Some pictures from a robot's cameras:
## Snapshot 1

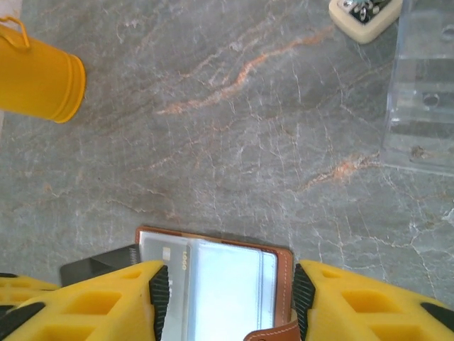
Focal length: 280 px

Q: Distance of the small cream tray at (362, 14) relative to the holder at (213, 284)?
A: Around 8.7 in.
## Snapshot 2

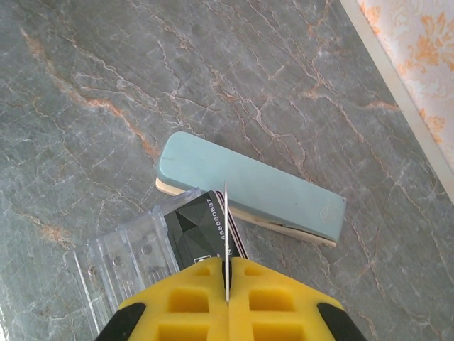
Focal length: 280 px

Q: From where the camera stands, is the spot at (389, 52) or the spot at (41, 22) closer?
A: The nearer one is the spot at (41, 22).
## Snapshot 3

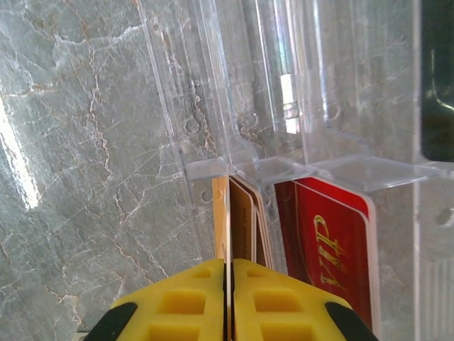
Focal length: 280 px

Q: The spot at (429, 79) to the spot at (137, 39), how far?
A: Close to 5.9 in.
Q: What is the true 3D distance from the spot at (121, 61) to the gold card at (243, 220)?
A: Estimated: 3.6 in.
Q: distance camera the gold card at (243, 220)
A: Roughly 3.9 in.
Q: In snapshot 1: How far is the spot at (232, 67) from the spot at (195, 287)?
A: 7.4 in or so.
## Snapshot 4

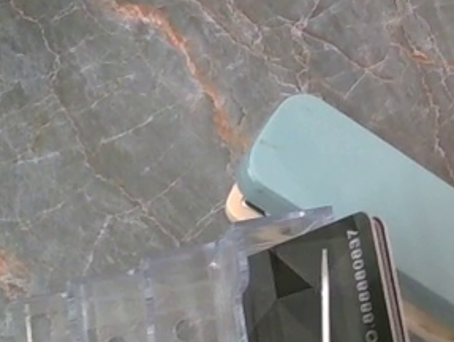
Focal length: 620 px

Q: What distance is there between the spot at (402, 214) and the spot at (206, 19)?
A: That's roughly 5.2 in.
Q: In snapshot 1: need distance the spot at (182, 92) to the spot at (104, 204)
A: It comes to 6.1 in.
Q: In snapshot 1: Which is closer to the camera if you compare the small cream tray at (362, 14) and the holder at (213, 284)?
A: The small cream tray is the nearer one.
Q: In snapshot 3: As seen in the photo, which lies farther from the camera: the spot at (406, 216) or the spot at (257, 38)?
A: The spot at (406, 216) is farther.
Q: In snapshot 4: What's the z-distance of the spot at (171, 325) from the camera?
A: It's 9.1 in away.
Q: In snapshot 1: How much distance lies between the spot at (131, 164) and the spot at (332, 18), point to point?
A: I'd say 9.0 in.
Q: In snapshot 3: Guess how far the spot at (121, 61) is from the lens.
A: Around 4.9 in.
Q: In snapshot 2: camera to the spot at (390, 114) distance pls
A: It's roughly 11.1 in from the lens.
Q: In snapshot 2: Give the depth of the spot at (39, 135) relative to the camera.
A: About 9.1 in.
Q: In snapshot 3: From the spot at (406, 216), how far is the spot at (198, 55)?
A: Estimated: 5.9 in.
